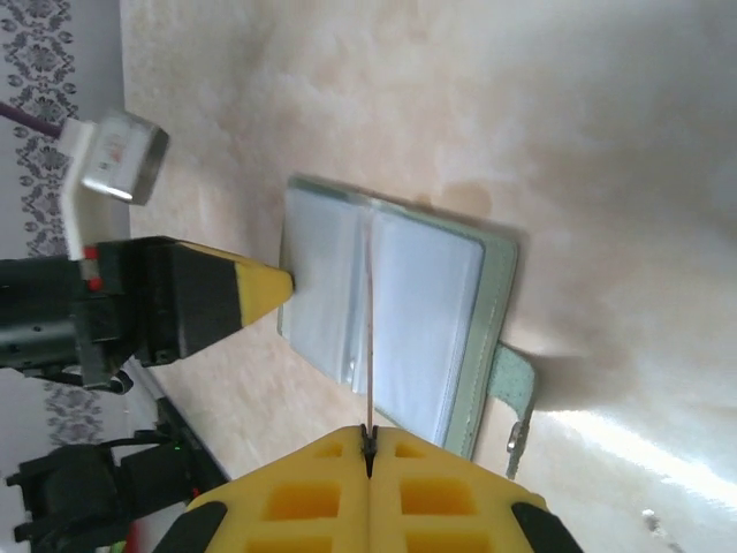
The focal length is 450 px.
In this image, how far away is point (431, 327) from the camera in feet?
0.64

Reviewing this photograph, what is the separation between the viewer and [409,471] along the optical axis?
72 millimetres

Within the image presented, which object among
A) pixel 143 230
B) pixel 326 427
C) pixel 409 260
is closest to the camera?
pixel 409 260

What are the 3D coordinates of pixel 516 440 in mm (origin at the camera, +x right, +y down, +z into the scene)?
(57, 62, 175)

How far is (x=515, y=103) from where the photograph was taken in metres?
0.16

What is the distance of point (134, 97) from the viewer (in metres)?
0.51

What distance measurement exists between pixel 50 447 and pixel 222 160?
0.60 m

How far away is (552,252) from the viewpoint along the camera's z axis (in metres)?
0.16

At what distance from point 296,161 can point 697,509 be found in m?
0.24

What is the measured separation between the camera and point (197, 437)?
0.47 meters

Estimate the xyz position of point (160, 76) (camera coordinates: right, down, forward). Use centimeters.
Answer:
(-20.0, -19.7, 43.2)

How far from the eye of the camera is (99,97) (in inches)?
23.25

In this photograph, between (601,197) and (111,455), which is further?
(111,455)

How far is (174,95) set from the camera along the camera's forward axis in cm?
41.1

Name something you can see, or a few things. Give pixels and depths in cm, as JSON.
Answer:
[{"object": "metal snap", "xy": [515, 439], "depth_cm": 17.6}, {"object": "holder", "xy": [426, 300], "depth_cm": 19.5}]

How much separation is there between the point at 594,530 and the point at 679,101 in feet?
0.46

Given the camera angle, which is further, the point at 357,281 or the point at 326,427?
the point at 326,427

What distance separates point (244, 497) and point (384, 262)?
0.505 feet
